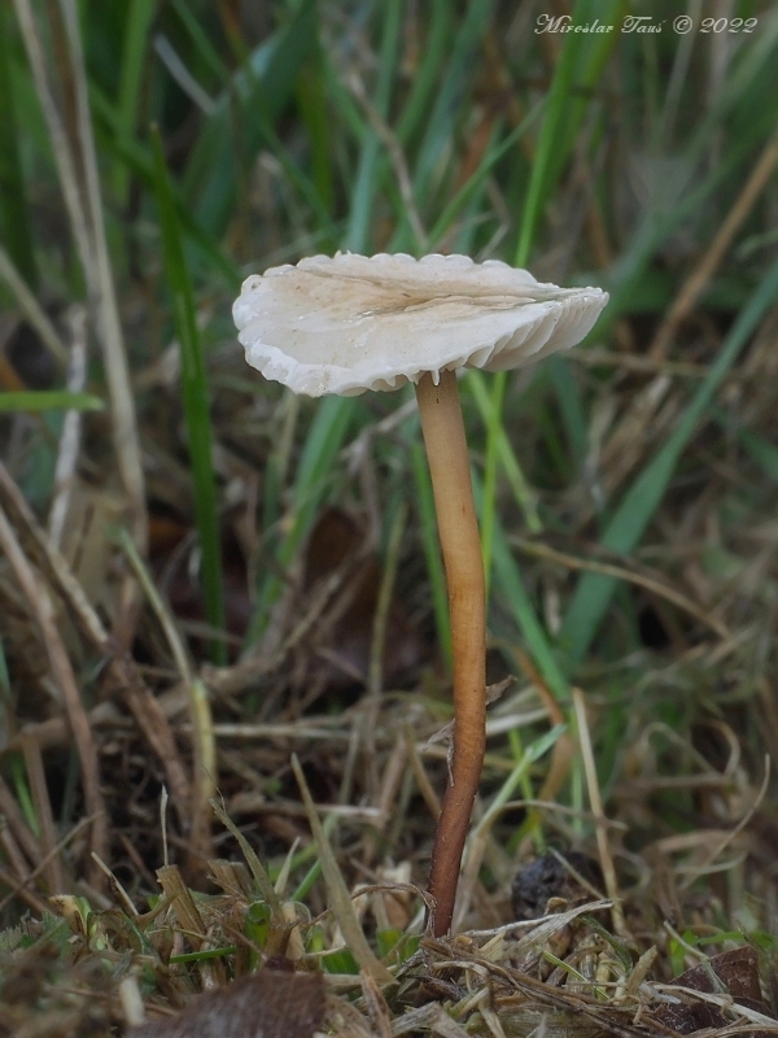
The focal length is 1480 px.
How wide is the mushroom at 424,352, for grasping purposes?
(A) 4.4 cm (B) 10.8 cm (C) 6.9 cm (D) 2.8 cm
(D)
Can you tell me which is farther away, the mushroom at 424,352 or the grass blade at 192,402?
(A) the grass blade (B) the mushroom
(A)
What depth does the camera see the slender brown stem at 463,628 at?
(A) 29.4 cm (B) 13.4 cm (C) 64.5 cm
(B)
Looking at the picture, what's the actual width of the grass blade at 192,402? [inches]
0.1 in
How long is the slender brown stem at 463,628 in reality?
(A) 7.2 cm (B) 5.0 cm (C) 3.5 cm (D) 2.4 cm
(B)
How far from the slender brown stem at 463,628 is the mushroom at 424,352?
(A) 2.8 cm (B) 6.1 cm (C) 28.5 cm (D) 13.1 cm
(A)
